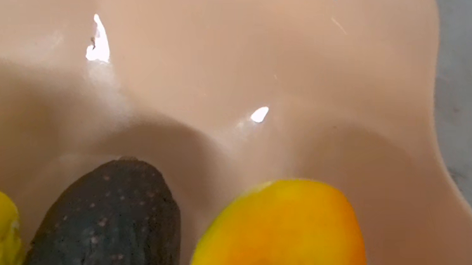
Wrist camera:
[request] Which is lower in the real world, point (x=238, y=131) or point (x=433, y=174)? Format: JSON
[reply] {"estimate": "point (x=238, y=131)"}
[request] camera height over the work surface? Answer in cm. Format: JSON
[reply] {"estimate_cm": 16.8}
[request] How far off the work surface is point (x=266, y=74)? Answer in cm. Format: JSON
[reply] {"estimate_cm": 2.7}
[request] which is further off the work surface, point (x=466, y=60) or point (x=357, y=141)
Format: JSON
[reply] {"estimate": "point (x=357, y=141)"}
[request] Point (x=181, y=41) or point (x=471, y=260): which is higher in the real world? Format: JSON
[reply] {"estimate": "point (x=471, y=260)"}
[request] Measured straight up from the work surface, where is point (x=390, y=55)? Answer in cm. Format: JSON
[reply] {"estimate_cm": 5.7}
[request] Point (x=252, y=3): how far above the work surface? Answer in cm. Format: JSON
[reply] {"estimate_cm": 4.1}
